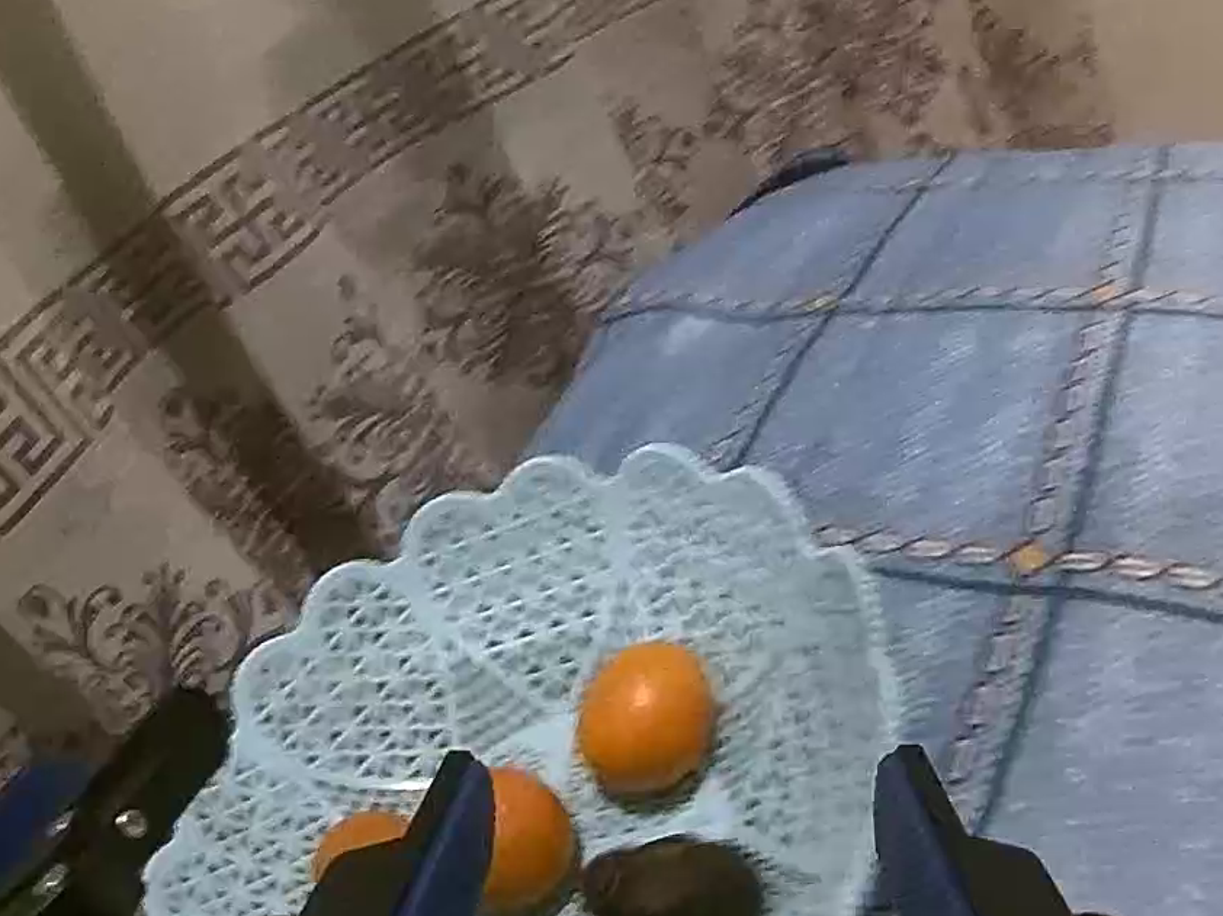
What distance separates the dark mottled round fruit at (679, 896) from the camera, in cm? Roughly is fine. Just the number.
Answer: 21
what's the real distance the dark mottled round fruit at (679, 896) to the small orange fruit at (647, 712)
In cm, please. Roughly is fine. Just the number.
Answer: 5
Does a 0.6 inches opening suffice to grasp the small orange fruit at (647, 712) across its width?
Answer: no
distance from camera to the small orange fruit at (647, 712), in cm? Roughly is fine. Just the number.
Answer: 23
